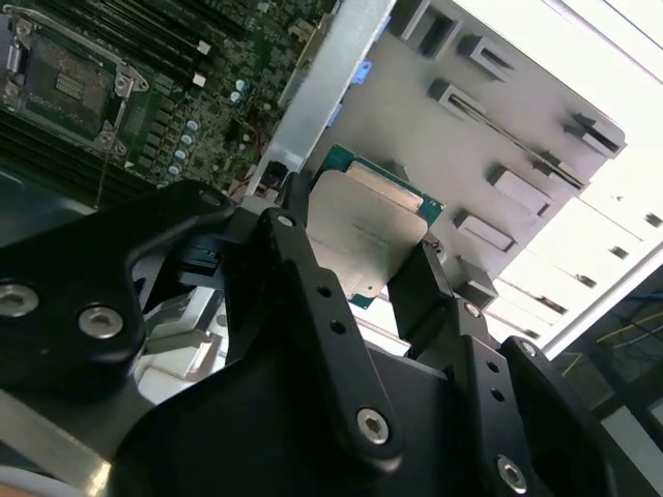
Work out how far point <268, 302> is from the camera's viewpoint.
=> The camera is 9.4 cm from point <268, 302>.
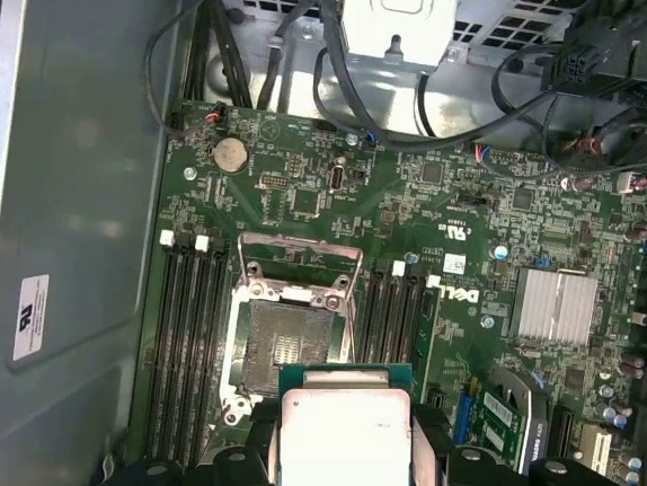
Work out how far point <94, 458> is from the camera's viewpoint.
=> The camera is 24.7 cm from point <94, 458>.
